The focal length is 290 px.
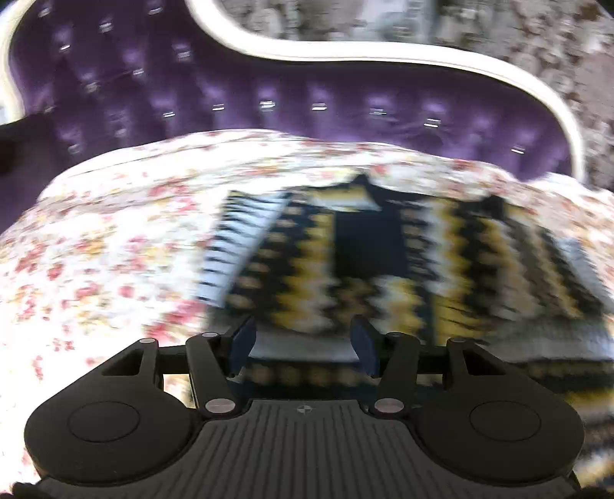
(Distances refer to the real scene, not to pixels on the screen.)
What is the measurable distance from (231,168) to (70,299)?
24.3 centimetres

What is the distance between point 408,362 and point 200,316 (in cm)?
15.6

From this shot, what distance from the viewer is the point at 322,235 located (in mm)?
227

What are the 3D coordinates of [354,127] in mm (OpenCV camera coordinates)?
(84, -214, 435)

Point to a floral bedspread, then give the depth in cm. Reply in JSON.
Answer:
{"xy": [108, 246], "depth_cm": 24.3}

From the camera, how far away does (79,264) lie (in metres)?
0.226

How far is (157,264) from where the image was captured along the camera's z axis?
229mm

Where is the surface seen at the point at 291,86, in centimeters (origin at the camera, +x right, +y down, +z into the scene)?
(-1.9, -28.4, 41.9)

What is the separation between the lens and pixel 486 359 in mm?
75

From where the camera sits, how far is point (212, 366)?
0.079 metres

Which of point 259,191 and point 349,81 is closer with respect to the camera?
point 259,191

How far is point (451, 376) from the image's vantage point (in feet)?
0.227

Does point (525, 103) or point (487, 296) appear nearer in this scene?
point (487, 296)

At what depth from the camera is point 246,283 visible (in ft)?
0.620

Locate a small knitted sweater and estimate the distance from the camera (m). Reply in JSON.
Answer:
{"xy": [384, 261], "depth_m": 0.207}

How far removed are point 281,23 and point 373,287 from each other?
1.605 feet

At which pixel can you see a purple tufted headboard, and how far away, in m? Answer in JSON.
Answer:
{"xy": [269, 88], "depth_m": 0.425}

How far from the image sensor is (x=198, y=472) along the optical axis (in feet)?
0.128

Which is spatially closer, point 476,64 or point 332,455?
point 332,455

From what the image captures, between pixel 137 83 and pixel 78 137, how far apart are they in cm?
15.7
